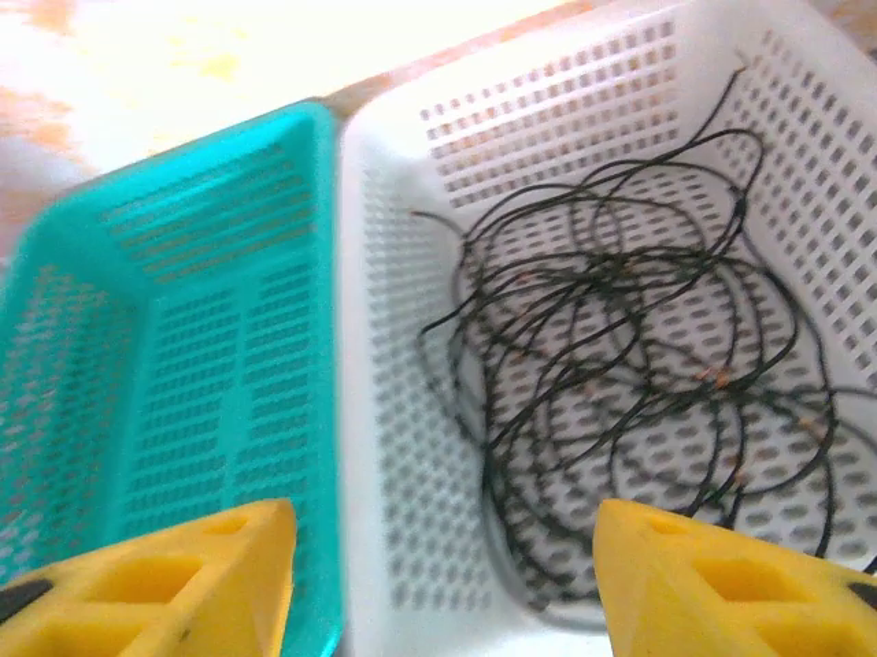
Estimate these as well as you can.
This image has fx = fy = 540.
Could you tell me the side and height adjustment to line the gripper up with the white basket at (617, 82)?
[A] right 11.1 cm and down 6.2 cm [B] left 11.1 cm and up 6.2 cm [C] left 11.1 cm and down 6.2 cm [D] right 11.1 cm and up 6.2 cm
[D]
How far are the gripper fingertips from the teal basket at (169, 359)?
[A] 81.1 cm [B] 40.6 cm
[B]
Estimate how much forward motion is left before the fingertips come level with the white basket at (617, 82).
[A] 30.8 cm [B] 19.1 cm [C] 49.8 cm [D] 80.4 cm
[A]
